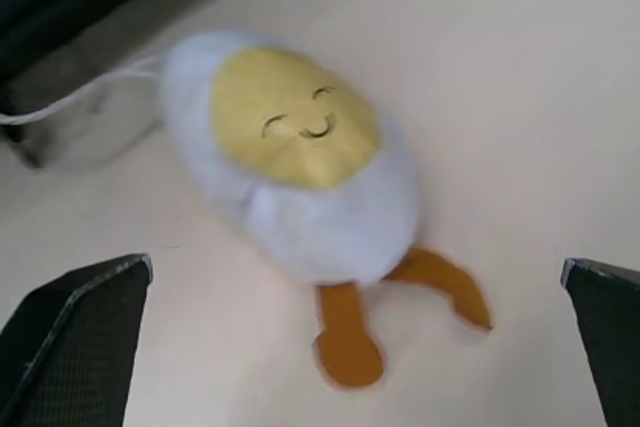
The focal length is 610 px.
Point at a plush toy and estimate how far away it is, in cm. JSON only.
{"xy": [292, 154], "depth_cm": 16.4}
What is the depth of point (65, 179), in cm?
18.5
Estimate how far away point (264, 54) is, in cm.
17.4
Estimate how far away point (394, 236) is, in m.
0.172
